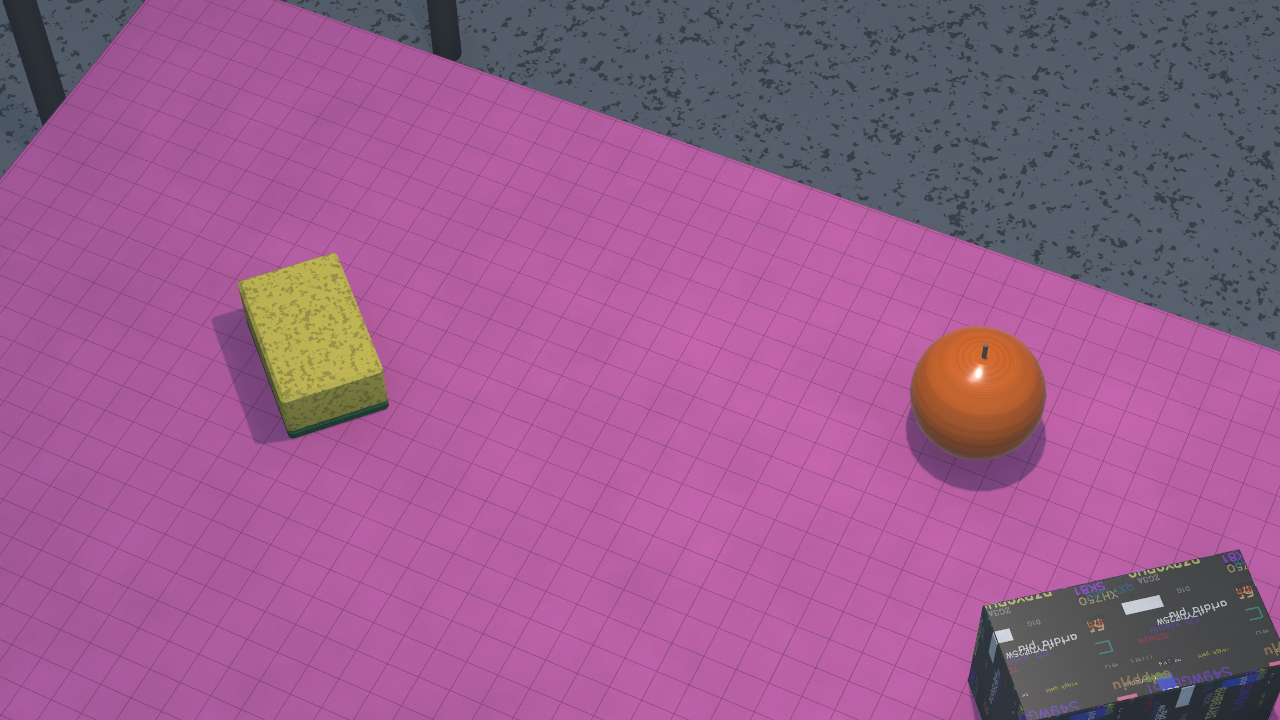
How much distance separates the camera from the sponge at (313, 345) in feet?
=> 4.3
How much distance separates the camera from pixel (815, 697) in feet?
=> 4.0
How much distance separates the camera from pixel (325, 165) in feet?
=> 4.7
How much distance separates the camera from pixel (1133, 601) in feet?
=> 3.8
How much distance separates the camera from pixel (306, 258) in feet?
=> 4.5
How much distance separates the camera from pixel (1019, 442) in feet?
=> 4.2
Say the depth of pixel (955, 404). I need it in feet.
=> 4.1
